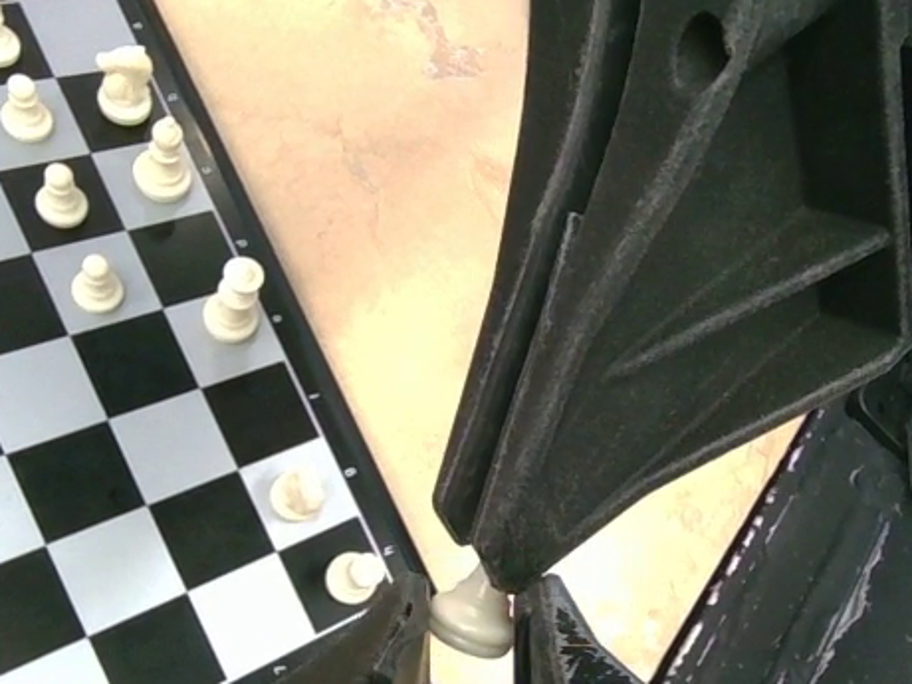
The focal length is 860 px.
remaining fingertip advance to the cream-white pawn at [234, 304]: 5.7 inches
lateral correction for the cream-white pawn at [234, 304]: Left
